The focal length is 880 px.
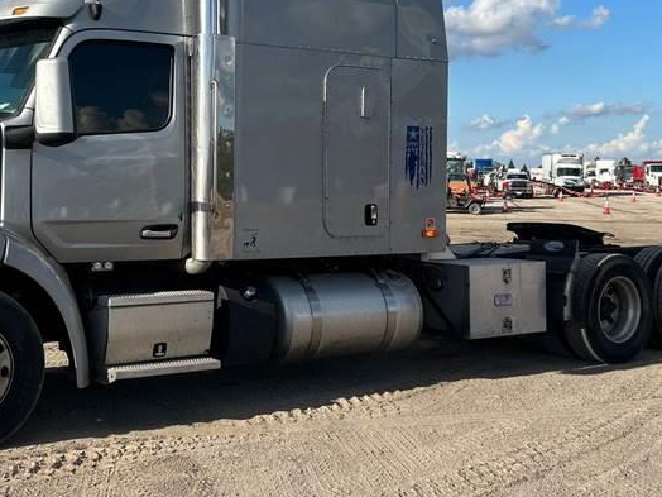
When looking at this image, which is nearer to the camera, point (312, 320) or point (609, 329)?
point (312, 320)

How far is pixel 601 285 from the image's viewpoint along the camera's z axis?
342 inches

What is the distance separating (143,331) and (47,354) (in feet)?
9.58

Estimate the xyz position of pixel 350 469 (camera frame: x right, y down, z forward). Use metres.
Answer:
(0.10, 1.31, 5.40)

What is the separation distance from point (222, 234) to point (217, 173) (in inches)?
17.5

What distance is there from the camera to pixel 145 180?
611cm

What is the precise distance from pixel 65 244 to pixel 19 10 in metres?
1.68

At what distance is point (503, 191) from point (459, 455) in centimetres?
4192

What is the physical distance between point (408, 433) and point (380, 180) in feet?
6.88

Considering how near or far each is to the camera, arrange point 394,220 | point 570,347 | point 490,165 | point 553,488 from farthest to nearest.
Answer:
point 490,165, point 570,347, point 394,220, point 553,488

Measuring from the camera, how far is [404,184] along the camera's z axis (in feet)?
24.3

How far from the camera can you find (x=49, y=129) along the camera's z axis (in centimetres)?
549

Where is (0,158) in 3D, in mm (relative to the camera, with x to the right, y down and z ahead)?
(-2166, -584, 5543)

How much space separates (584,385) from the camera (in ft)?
25.6

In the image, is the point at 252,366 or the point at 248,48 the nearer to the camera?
the point at 248,48

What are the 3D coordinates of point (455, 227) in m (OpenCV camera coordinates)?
(3.75, -0.69, 27.32)

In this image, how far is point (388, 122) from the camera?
23.7 ft

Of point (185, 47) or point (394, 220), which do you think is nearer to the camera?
point (185, 47)

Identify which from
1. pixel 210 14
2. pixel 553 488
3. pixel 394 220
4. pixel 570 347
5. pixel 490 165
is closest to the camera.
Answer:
pixel 553 488

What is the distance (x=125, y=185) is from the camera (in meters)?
6.03

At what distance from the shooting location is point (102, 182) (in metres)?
5.94

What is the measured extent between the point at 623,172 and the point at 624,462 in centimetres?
7247

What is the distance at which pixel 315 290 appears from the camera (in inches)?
275
